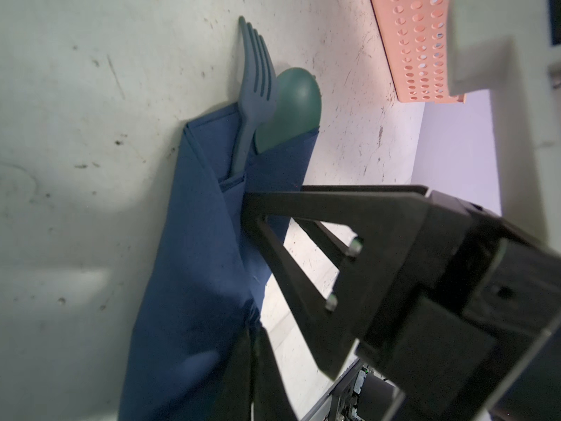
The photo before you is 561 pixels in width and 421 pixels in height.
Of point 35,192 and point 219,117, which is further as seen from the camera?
point 219,117

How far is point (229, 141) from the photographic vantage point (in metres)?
0.109

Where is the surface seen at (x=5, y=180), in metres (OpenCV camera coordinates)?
(-0.073, -0.007, 0.054)

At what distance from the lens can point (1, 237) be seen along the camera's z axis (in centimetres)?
5.5

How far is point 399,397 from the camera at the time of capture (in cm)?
7.5

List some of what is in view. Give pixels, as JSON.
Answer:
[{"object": "paper napkin", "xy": [196, 255]}]

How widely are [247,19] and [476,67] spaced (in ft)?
0.319

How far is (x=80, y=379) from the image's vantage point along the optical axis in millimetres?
76

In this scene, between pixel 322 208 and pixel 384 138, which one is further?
pixel 384 138

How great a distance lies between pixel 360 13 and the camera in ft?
0.765

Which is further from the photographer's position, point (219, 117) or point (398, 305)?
point (219, 117)

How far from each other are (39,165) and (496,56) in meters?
0.143

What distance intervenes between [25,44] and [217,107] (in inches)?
2.55

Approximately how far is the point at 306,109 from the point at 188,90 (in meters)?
0.067

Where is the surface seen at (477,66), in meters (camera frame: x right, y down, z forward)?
(0.067, -0.046, 0.089)

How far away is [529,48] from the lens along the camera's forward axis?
75 millimetres

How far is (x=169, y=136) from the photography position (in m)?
0.090

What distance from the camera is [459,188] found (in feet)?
2.110
